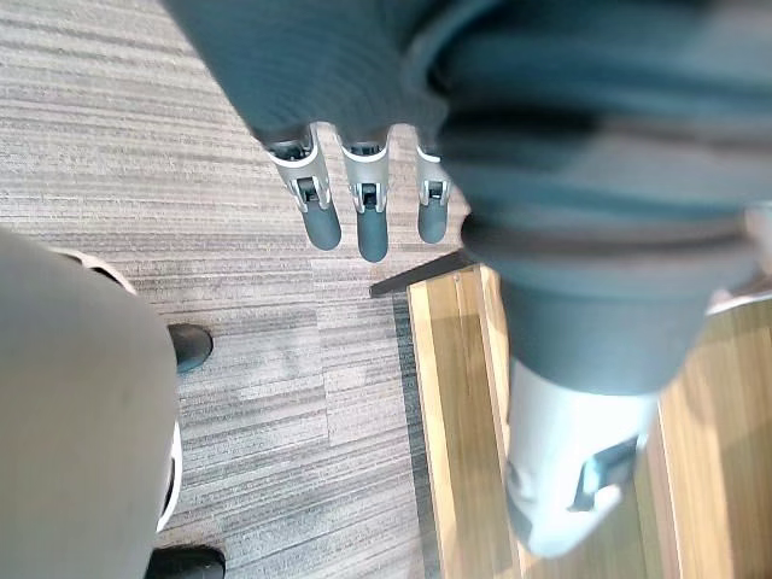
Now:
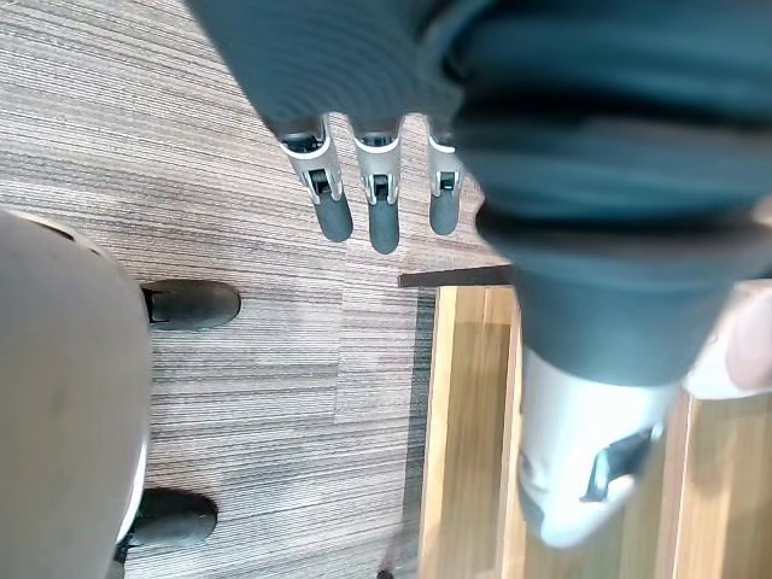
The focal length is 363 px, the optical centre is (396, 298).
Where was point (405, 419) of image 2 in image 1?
[404, 428]
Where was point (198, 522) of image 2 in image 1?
[205, 574]
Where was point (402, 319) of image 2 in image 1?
[381, 328]
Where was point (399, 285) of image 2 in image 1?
[371, 295]
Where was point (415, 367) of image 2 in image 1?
[403, 374]
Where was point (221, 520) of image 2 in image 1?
[230, 568]
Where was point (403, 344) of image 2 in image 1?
[387, 353]
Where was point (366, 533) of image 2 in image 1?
[384, 554]
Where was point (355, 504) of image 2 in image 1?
[367, 526]
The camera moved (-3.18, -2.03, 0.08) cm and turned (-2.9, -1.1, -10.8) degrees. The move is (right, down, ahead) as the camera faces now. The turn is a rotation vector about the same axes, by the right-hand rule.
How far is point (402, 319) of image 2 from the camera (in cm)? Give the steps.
Same point in image 1: (381, 328)
Lens distortion: small
Corrected for the turn = (381, 328) rotated by (2.9, 1.1, 10.8) degrees = (384, 307)
Parallax in x = 384 - 402 = -18 px
Pixels from centre = 384 - 396 = -12 px
Depth = (focal length * move right - pixels from centre * move ahead) / parallax = (363 * (-3.18) - (-12) * 0.08) / (-18) = (-1154.34 - (-0.96)) / (-18) = -1153.38 / (-18) = 64.1 cm
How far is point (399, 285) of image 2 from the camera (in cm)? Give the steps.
Same point in image 1: (371, 295)
Lens distortion: small
Corrected for the turn = (371, 295) rotated by (2.9, 1.1, 10.8) degrees = (381, 273)
Parallax in x = 381 - 399 = -18 px
Pixels from centre = 381 - 396 = -15 px
Depth = (focal length * move right - pixels from centre * move ahead) / parallax = (363 * (-3.18) - (-15) * 0.08) / (-18) = (-1154.34 - (-1.2)) / (-18) = -1153.14 / (-18) = 64.1 cm
